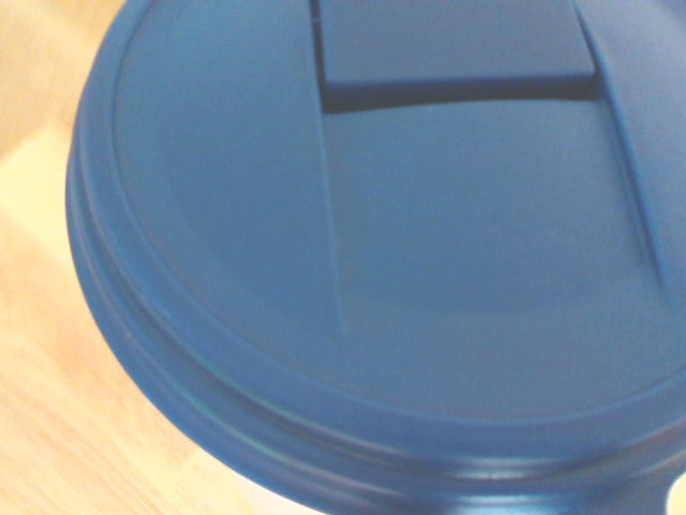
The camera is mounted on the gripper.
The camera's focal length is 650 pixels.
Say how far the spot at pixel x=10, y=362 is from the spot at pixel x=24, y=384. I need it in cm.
1.5 cm

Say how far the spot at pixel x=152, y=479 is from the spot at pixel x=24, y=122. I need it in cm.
22.5 cm

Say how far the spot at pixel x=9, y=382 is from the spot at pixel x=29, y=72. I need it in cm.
18.4 cm

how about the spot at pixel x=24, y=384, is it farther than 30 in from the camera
no

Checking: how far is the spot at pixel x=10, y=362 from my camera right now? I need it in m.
0.375 m

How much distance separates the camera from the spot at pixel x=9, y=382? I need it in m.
0.373 m

